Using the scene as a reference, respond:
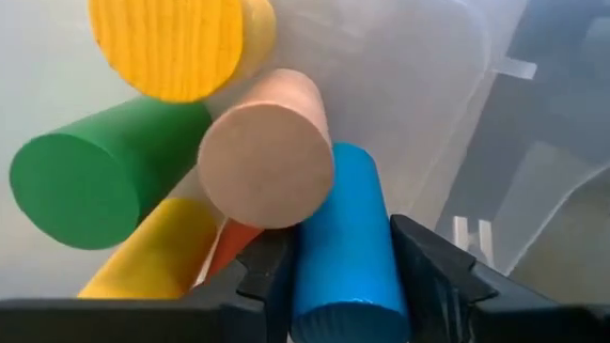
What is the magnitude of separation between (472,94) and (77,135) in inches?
5.28

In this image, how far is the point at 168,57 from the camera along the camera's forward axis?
67 mm

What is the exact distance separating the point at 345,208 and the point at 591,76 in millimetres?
119

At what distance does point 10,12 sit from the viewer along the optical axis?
122mm

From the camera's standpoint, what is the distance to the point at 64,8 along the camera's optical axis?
122 mm

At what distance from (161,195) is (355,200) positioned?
5.4 cm

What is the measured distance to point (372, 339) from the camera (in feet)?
0.258

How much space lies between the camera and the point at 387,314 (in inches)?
2.93

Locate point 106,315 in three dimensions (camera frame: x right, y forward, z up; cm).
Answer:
(-2.1, 3.5, -1.5)

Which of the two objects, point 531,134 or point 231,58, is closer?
point 231,58

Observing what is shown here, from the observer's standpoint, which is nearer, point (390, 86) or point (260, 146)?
point (260, 146)

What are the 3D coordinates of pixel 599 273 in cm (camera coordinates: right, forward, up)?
(15.3, 18.0, -5.3)

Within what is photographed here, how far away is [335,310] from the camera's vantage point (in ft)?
0.244

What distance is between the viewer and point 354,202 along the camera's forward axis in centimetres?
9.9

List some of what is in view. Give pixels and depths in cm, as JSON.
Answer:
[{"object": "blue cylinder", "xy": [343, 254], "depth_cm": 8.3}]

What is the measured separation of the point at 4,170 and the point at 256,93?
0.458 feet

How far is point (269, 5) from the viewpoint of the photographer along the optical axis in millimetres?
116

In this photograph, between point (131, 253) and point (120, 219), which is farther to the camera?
point (131, 253)
